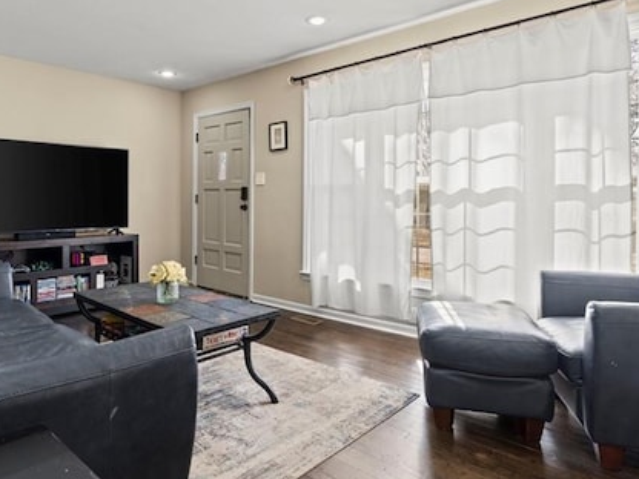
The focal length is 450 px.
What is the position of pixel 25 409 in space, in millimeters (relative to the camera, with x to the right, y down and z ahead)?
(-712, 410, 1045)

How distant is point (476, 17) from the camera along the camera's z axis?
318 cm

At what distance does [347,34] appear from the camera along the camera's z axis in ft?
11.9

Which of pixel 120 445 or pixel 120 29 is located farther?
pixel 120 29

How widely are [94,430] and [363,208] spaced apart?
2.86 m

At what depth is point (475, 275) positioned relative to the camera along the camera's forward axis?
3.25m

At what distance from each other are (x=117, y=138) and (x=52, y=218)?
121 centimetres

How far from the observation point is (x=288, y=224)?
433cm

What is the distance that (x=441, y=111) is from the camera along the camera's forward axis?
3.31m

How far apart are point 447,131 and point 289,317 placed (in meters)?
2.04

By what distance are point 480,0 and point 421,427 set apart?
270 cm

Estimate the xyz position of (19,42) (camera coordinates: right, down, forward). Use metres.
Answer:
(-2.53, -1.66, 3.40)

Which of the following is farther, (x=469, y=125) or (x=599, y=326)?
(x=469, y=125)

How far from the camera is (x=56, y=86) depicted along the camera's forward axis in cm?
412

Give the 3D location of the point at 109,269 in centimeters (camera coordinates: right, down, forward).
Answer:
(-208, 30, 428)

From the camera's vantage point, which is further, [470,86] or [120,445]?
[470,86]

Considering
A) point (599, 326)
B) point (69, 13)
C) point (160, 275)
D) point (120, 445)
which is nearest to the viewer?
point (120, 445)

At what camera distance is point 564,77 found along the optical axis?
2.87 meters

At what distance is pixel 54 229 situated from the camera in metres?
3.92

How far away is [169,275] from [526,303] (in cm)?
221

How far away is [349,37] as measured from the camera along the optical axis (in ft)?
12.2

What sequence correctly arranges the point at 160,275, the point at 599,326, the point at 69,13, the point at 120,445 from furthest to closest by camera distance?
the point at 69,13 → the point at 160,275 → the point at 599,326 → the point at 120,445

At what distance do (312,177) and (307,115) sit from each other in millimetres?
566
